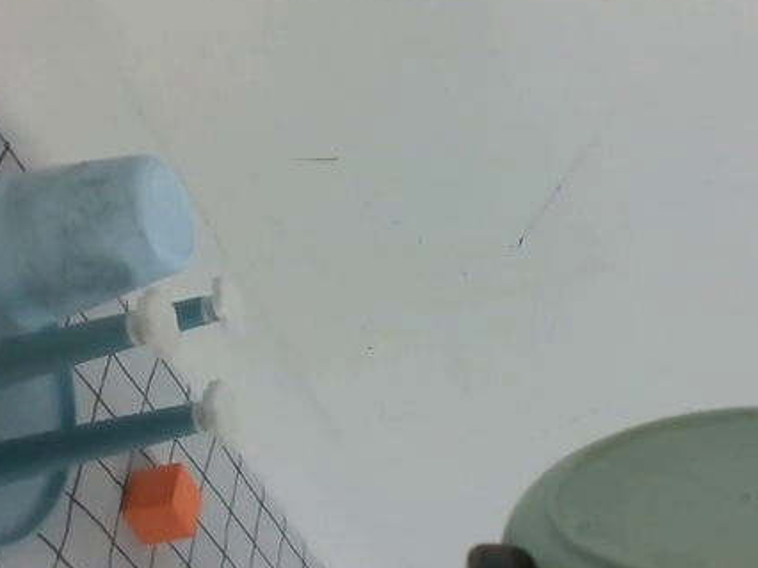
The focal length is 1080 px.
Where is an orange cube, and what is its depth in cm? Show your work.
Position in the image: (162, 494)
Endpoints: (123, 512), (199, 496)
Apparent span = √((199 − 123)² + (512 − 496)²) = 78 px
True span ≈ 5.4 cm
Depth = focal length × true span ÷ apparent span = 1080 × 5.4 ÷ 78 = 74.8 cm
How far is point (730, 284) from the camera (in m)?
0.744
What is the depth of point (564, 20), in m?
0.614
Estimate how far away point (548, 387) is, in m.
0.818
